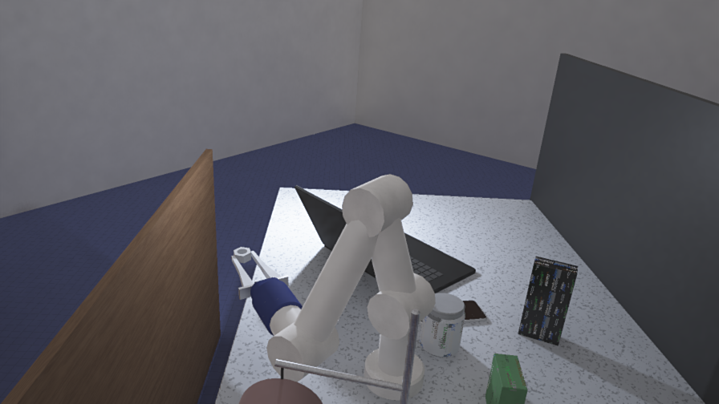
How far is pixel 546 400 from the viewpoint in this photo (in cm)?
90.3

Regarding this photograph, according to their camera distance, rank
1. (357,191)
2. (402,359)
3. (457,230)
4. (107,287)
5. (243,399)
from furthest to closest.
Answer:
(457,230) > (107,287) > (402,359) > (357,191) > (243,399)

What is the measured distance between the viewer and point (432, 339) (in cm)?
97.4

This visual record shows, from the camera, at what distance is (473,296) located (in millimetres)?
1194

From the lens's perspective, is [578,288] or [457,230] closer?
[578,288]

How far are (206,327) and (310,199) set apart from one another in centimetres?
77.0

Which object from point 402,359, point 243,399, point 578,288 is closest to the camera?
point 243,399

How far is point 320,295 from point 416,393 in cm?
24.9

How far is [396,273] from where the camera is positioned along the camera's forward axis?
0.82m

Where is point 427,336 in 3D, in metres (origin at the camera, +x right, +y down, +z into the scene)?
(0.127, 0.252, 0.983)

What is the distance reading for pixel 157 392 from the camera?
4.081 ft

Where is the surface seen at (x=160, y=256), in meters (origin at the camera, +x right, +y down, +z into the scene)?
(-0.462, 0.126, 1.218)

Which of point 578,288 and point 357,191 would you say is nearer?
point 357,191

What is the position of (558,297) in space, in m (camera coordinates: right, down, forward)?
(0.383, 0.185, 1.010)

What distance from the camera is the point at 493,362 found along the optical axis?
86.5cm

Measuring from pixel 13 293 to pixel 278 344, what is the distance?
1.83 meters

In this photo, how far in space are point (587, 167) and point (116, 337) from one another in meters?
1.19

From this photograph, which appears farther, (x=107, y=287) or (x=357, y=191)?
(x=107, y=287)

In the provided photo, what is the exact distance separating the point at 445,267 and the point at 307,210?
0.37m

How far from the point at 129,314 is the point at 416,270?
636mm

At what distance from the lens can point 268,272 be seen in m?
1.01

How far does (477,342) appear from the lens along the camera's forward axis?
3.405 ft

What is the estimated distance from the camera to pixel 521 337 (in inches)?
41.91
